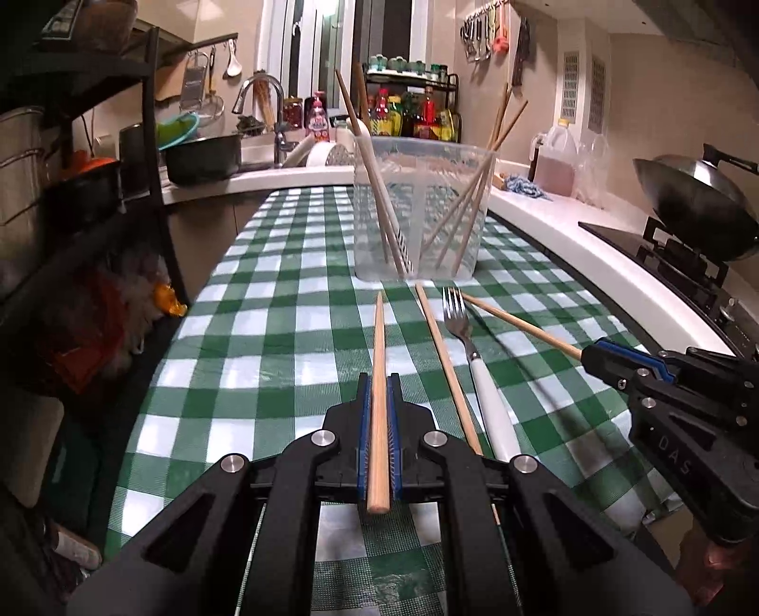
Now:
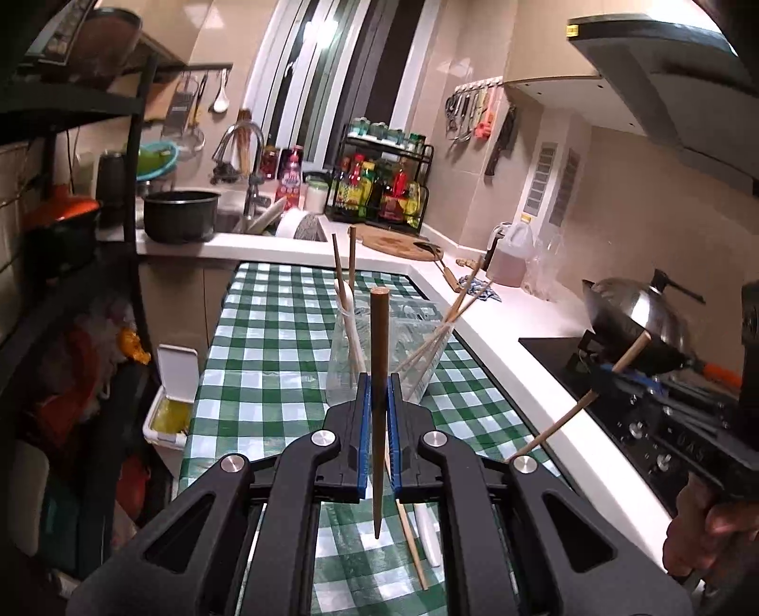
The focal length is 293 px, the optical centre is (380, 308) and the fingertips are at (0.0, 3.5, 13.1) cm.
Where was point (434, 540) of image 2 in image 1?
[508, 436]
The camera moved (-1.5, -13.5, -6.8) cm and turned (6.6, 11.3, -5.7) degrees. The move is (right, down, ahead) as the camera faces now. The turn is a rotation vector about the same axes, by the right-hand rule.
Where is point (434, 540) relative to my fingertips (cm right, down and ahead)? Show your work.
Match in image 1: (508, 436)
Lens distortion: too large to triangulate
Estimated depth: about 22.5 cm
Right of the camera: about 5.5 cm
Down from the camera: about 23.8 cm
Offset = (right, down, depth) - fingertips = (5.5, 23.8, 22.5) - (0.0, 3.5, 13.1) = (5.5, 20.3, 9.4) cm
Between the fingers? no
